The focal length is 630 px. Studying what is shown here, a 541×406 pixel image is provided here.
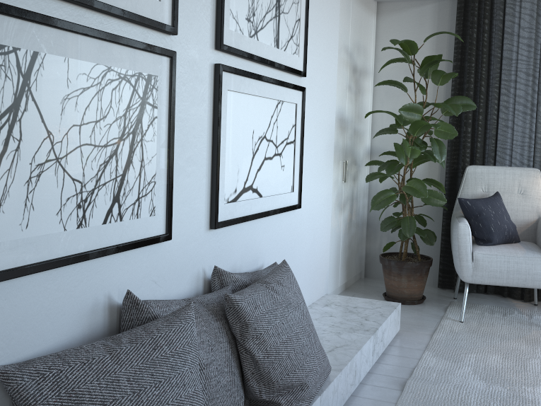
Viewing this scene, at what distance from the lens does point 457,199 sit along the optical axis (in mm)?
3475

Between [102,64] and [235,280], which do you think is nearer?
[102,64]

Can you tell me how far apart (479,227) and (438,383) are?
125 cm

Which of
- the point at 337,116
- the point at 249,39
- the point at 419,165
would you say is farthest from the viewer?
the point at 419,165

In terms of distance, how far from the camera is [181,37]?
1.77 metres

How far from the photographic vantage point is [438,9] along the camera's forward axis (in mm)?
4032

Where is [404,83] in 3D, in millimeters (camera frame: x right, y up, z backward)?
(902, 800, -4152)

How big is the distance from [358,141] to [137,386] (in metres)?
2.89

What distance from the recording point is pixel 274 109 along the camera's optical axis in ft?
7.80

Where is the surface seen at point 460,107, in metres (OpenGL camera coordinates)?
(0.96, 0.48, -3.14)

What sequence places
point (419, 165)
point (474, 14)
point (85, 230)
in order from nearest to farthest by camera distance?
point (85, 230) < point (474, 14) < point (419, 165)

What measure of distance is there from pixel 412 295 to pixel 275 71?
5.94ft

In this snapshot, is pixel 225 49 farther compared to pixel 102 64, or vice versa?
pixel 225 49

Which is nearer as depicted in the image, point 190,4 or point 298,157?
point 190,4

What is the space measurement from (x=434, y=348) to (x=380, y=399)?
671 mm

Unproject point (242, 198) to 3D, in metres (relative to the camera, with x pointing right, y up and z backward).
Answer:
(-0.10, 0.02, -2.17)

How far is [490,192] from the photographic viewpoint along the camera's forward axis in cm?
370

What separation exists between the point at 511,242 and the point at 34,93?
2892mm

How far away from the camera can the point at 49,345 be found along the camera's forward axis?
1.38m

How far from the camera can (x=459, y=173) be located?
13.0 feet

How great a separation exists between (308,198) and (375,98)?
1629 millimetres

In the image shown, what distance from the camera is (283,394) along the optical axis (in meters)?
1.78

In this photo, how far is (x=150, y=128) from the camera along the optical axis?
1.64 m
